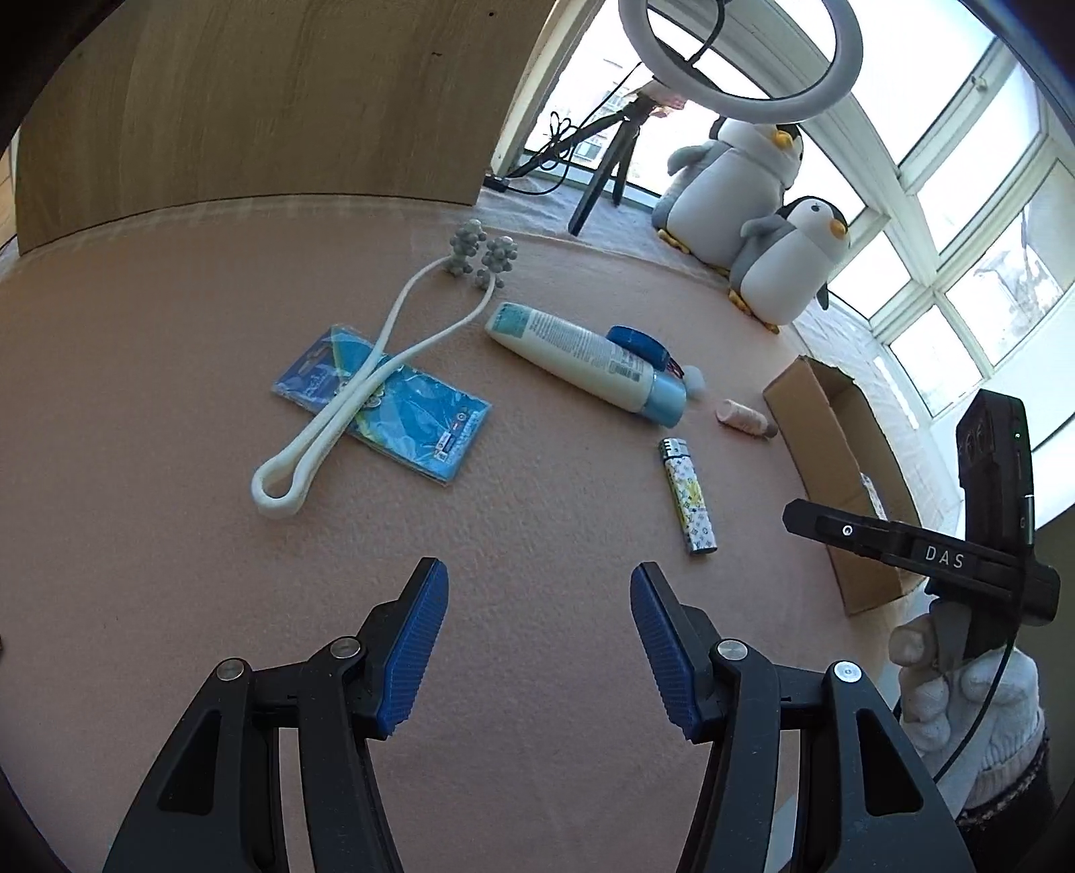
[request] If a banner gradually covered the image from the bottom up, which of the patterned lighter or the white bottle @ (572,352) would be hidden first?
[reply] The patterned lighter.
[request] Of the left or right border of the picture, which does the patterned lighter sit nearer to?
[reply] Right.
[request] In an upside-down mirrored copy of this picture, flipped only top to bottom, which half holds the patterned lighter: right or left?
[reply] Right.
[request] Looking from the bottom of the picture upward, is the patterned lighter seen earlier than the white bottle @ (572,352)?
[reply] Yes.
